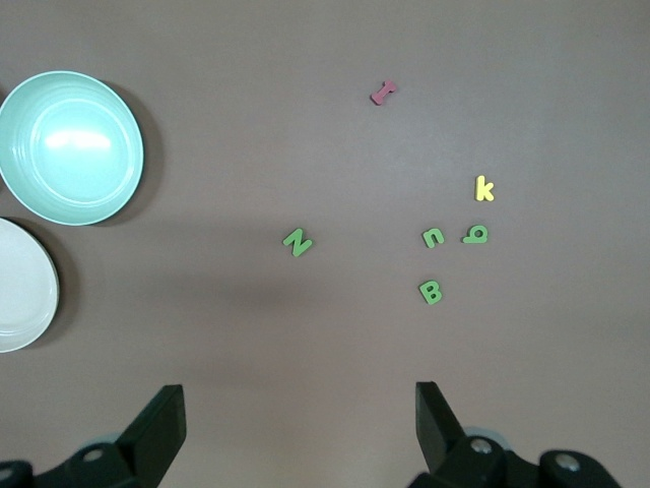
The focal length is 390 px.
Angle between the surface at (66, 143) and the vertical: 89°
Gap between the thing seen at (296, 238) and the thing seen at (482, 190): 22.9 cm
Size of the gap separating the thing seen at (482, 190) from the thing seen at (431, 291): 12.4 cm
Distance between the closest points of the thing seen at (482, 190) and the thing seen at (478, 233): 3.3 cm
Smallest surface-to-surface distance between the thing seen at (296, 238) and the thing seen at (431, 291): 16.2 cm
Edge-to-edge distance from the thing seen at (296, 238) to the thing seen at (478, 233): 20.6 cm
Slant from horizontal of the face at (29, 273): 3°
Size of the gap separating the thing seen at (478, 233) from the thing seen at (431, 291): 6.6 cm
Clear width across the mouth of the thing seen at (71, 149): 19.0 cm
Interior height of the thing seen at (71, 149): 2.1 cm
